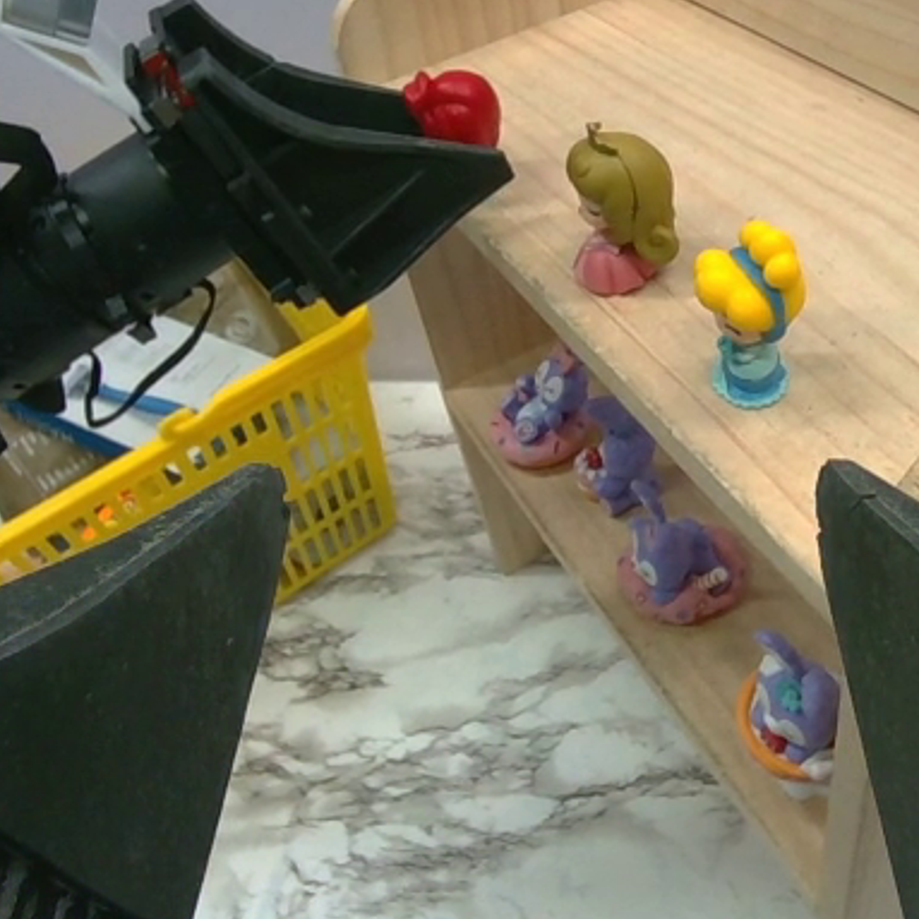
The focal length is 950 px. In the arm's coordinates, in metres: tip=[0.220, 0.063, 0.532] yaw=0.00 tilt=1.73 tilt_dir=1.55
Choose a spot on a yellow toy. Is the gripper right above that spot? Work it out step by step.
Yellow toy: pixel (752, 284)
Going straight down, the gripper lands at: (613, 771)
Gap right in the image ≈ 0.047 m
Gap up in the image ≈ 0.112 m
Image right, in the arm's axes = (cos(yaw), sin(yaw)) = (cos(0.00), sin(0.00)) = (1.000, 0.000)
Image up, in the arm's axes = (-sin(yaw), cos(yaw)) = (0.000, 1.000)
Move = gap right · image right + gap up · image up = 0.047 · (1.000, 0.000) + 0.112 · (0.000, 1.000) = (0.047, 0.112) m
New position = tip + move = (0.220, 0.063) + (0.047, 0.112) = (0.267, 0.175) m
Length of the move = √(0.047² + 0.112²) = 0.121 m
Lined up (within 0.02 m)? 0.121 ≥ 0.02, so no
